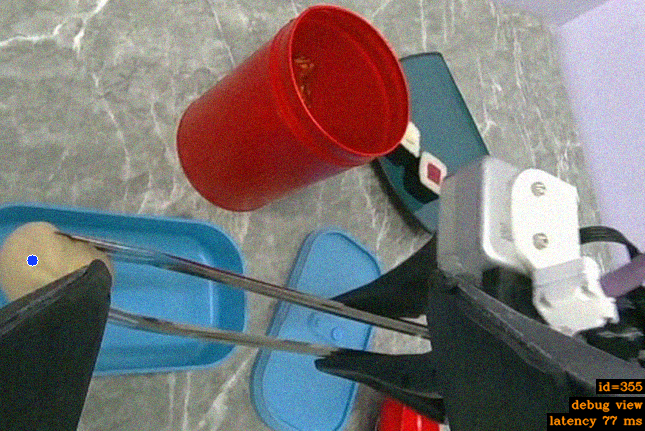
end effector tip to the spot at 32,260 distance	21.4 centimeters
